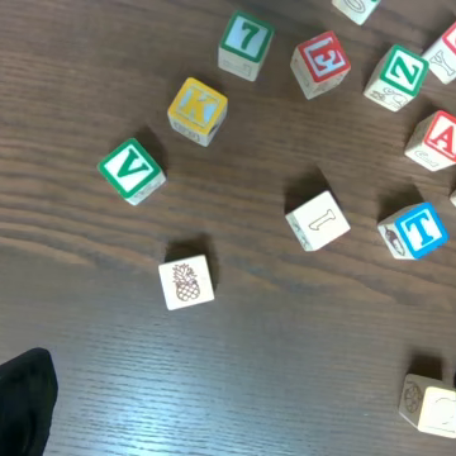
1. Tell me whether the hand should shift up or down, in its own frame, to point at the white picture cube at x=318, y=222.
down
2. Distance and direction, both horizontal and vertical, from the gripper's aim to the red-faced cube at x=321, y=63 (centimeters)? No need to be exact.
right by 5 centimetres, up by 5 centimetres
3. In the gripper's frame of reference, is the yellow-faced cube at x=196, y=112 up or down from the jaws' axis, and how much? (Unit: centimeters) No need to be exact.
up by 2 centimetres
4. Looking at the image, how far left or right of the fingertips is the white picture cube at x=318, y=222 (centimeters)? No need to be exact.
right by 4 centimetres
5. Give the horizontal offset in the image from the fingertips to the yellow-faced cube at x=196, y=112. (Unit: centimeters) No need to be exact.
left by 4 centimetres
